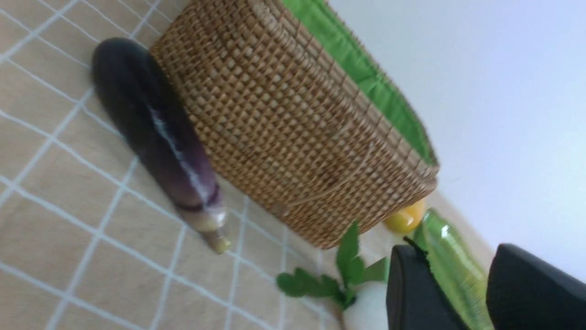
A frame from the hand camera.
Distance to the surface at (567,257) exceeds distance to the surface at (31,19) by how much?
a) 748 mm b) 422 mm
a)
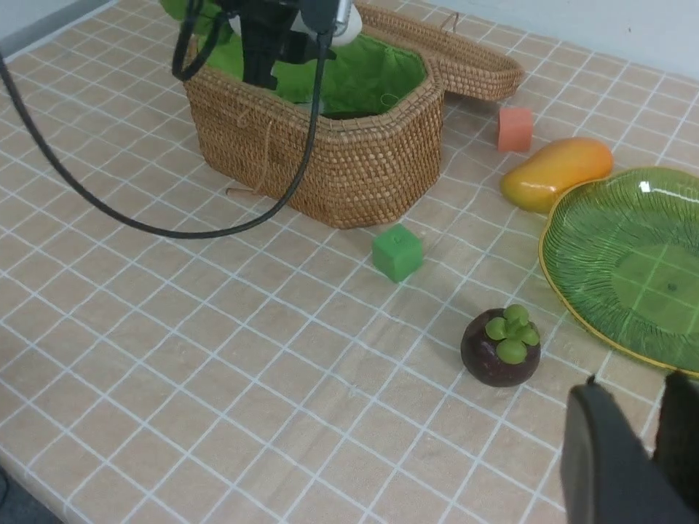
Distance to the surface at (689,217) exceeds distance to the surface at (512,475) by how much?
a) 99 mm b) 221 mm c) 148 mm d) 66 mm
c)
